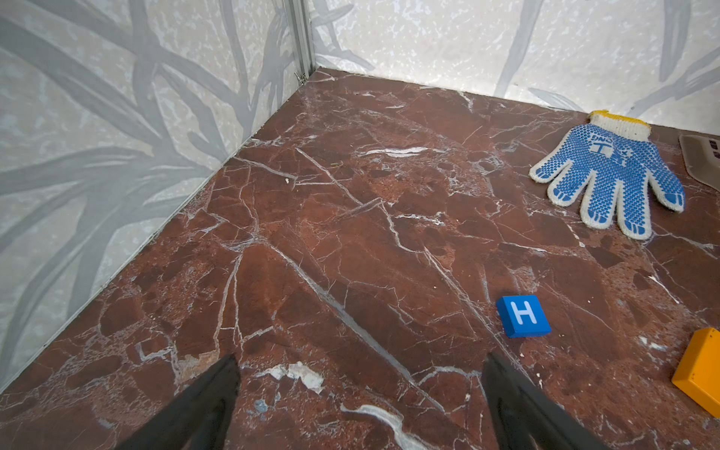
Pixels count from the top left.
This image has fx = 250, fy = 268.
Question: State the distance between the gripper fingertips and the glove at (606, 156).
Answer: 42.6cm

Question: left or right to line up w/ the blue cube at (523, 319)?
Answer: right

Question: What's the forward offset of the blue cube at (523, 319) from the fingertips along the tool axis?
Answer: 9.1cm

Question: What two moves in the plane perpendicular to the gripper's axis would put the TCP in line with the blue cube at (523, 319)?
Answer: right 13.9cm, down 7.3cm

